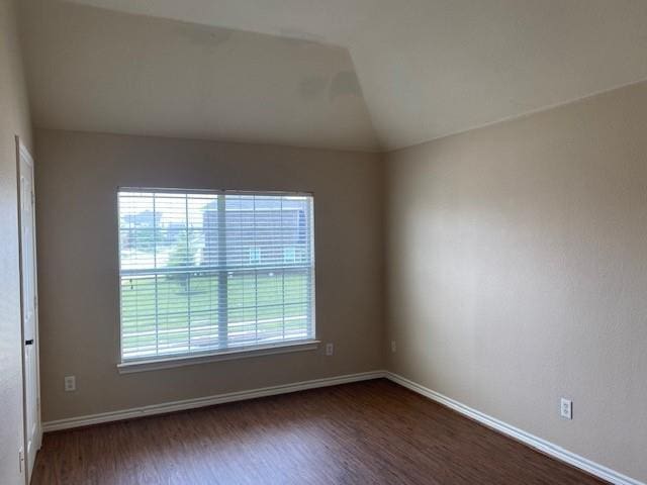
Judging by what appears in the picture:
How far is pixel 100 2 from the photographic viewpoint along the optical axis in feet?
9.61

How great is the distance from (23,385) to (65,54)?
2106 mm

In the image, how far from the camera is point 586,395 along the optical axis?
9.79 ft

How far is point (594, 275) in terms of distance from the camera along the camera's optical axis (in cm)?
294

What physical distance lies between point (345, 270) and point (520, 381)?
1.96 metres

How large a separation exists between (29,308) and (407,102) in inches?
124

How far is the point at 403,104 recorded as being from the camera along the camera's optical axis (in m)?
4.04

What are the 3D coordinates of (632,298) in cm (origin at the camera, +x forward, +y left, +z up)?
(274, -176, -32)

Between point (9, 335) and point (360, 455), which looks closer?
point (9, 335)

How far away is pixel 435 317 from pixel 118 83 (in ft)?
10.4

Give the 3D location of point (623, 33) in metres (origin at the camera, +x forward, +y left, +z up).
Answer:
(2.49, -1.55, 1.08)

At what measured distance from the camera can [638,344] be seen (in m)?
2.71

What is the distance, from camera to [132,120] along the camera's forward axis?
3.79 metres

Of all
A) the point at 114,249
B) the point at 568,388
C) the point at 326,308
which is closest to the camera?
the point at 568,388

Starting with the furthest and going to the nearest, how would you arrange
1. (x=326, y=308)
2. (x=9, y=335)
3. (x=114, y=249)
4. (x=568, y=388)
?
1. (x=326, y=308)
2. (x=114, y=249)
3. (x=568, y=388)
4. (x=9, y=335)

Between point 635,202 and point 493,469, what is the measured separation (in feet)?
5.95

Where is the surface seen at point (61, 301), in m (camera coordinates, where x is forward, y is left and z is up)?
(3.71, 2.02, -0.46)

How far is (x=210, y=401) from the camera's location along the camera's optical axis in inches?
167

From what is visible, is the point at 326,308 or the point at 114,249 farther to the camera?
the point at 326,308

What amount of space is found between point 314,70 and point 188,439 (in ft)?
9.77

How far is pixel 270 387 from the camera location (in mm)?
4484

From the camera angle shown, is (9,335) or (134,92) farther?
(134,92)

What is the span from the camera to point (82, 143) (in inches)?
148
